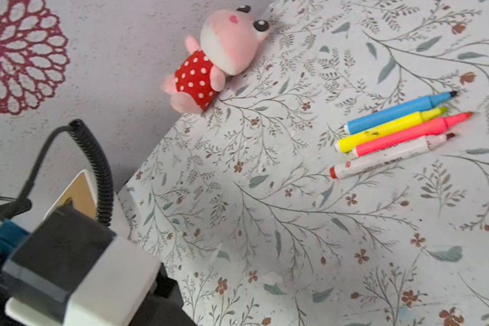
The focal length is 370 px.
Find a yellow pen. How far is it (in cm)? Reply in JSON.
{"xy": [418, 116], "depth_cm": 38.5}
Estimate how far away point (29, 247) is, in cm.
13.0
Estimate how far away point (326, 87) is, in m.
0.51
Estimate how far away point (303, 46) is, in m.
0.58
